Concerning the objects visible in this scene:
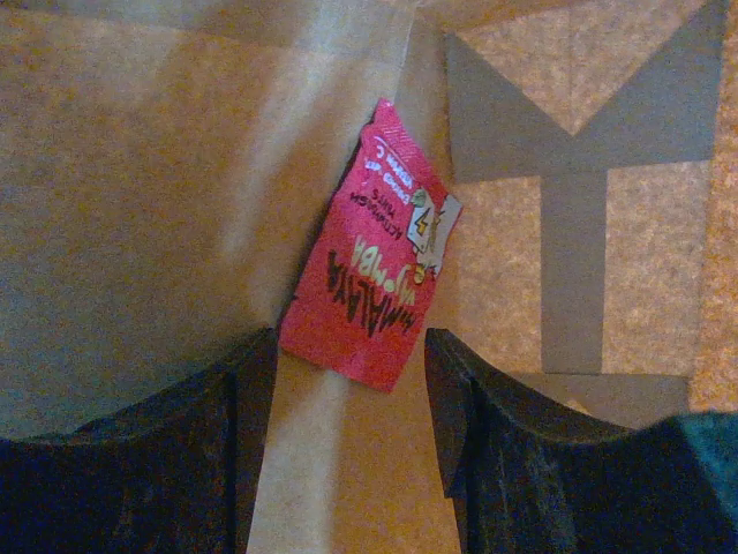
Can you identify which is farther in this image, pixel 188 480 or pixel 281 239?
pixel 281 239

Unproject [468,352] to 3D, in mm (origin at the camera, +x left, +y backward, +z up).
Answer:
(-25, -117, -19)

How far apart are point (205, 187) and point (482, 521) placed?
4.16 inches

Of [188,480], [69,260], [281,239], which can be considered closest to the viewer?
[188,480]

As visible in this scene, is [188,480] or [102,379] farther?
[102,379]

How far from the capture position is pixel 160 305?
4.66 inches

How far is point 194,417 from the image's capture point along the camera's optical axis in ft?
0.257

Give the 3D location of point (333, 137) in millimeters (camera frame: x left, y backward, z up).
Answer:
(14, -168, 52)

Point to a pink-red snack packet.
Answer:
[371, 277]

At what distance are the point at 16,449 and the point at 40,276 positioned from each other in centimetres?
6.7

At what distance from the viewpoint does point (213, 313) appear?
13.2 centimetres

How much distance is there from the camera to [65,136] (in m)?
0.096

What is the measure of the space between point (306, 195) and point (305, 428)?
85mm

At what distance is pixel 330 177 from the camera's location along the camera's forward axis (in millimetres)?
168

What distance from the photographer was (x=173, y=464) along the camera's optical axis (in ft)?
0.223

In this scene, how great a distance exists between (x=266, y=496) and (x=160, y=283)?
0.277 ft

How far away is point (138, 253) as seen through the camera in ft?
0.368

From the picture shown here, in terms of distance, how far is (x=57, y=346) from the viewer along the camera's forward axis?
9.9 centimetres
